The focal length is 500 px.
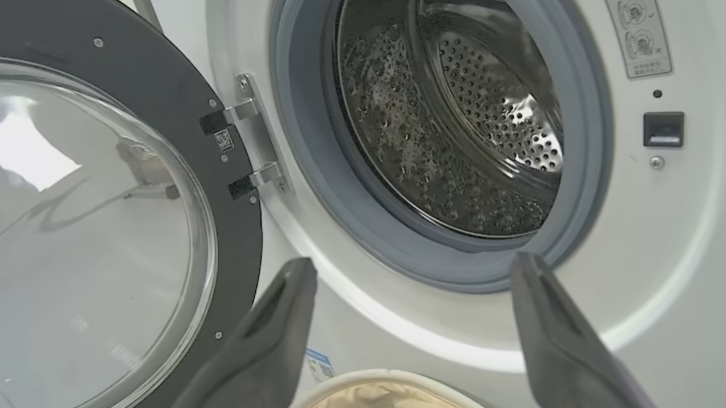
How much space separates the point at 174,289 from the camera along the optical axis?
1.787 feet

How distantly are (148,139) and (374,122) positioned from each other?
24.8 centimetres

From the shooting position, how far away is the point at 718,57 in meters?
0.239

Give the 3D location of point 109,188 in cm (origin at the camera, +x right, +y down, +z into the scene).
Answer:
(-24.0, -1.4, 49.3)

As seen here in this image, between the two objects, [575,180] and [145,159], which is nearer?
[575,180]

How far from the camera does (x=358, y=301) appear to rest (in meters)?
0.596

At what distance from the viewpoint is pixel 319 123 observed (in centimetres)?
54.5

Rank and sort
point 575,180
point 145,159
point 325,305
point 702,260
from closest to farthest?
point 702,260 < point 575,180 < point 145,159 < point 325,305

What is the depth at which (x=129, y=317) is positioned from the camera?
1.726ft

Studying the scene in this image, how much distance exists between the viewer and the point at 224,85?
1.809 ft

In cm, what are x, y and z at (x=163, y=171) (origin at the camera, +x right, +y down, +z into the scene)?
(-19.7, -3.2, 51.2)

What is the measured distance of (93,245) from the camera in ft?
1.629

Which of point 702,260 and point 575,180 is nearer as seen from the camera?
point 702,260

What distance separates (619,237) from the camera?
0.345m

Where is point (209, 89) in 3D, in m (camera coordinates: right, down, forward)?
(-0.156, -0.117, 0.520)

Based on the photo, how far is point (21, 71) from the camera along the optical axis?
42.4 centimetres

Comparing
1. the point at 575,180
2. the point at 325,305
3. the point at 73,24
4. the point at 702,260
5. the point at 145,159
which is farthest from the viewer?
the point at 325,305

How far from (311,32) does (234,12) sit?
0.277 feet

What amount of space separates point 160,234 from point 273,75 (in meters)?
0.200

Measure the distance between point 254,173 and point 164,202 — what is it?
0.326ft

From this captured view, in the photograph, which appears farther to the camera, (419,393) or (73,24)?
(419,393)

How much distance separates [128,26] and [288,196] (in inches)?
9.65

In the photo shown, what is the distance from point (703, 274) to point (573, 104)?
0.137 m
